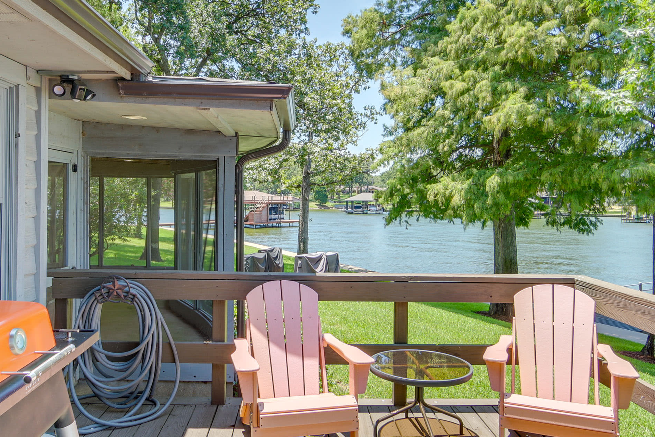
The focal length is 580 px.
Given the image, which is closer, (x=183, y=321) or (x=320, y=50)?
(x=183, y=321)

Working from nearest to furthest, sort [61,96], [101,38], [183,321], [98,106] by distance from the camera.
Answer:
[101,38], [61,96], [98,106], [183,321]

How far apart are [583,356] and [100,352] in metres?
2.67

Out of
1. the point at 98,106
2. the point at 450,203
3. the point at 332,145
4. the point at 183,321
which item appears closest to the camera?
the point at 98,106

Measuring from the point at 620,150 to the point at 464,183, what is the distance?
195 cm

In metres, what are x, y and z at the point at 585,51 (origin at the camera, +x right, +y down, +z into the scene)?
(3.17, -2.07, 7.11)

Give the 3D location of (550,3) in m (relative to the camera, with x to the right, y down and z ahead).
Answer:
(2.84, -2.76, 7.31)

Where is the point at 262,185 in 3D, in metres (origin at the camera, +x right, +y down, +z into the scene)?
(-2.15, -1.13, 18.85)

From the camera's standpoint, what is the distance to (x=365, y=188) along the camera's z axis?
62.0 ft

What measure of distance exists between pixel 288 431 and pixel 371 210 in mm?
43676

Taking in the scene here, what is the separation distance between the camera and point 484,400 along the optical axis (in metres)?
3.84

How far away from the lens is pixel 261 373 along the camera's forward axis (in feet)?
9.86

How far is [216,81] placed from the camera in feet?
11.5

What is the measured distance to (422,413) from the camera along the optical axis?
3.19 meters

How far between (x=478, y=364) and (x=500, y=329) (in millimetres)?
5601

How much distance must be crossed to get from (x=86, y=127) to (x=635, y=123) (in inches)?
229

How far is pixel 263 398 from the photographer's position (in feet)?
9.67

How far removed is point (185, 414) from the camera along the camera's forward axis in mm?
3456

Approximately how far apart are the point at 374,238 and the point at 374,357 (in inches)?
1220

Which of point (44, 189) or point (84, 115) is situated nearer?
point (44, 189)

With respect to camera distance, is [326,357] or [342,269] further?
[342,269]

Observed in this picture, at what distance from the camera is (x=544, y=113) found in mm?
6991

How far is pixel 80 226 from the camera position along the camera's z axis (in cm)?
534
